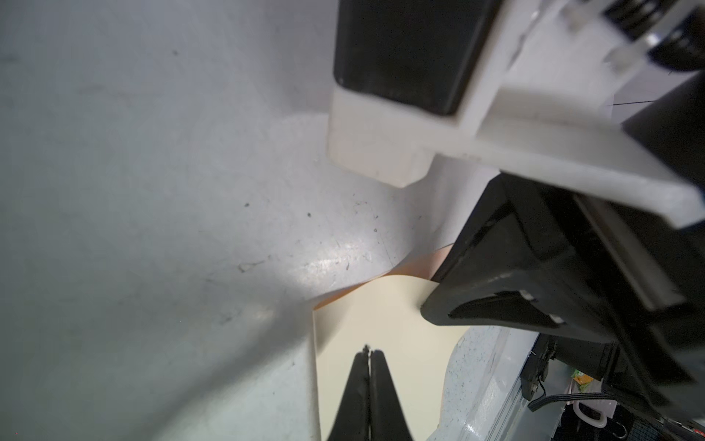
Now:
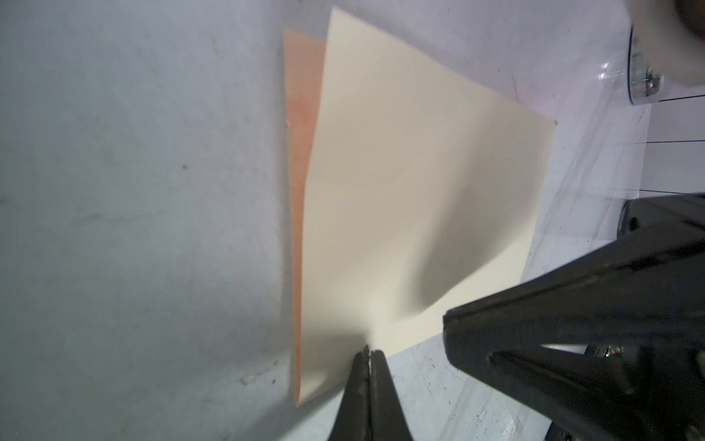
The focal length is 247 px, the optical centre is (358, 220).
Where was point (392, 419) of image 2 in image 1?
on the gripper
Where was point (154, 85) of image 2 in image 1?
out of view
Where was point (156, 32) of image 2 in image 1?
out of view
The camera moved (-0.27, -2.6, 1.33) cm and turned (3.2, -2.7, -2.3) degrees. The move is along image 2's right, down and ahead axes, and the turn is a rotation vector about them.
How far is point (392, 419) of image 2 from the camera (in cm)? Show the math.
Same point in image 1: it moves with the camera, so can't triangulate
Depth ≈ 6.3 cm
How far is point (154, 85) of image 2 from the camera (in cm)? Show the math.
Same point in image 1: out of view, so can't triangulate
Depth ≈ 4.7 cm
